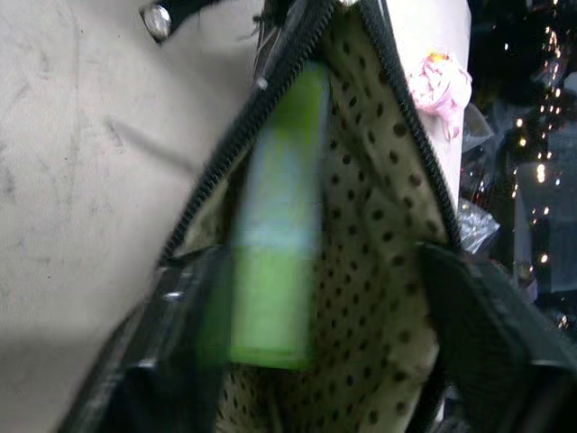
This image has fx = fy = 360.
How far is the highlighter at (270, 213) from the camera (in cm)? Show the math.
True size ≈ 2.6 cm
Edge pixels: (238, 211), (320, 217)
Size in the image = √((320 - 238)² + (217 - 211)²) = 82 px
Distance from the camera = focal length × true size / size in the image = 360 × 2.6 / 82 = 11.4 cm
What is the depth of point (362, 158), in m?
0.107
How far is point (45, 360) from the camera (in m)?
0.118
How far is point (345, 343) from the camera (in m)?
0.119
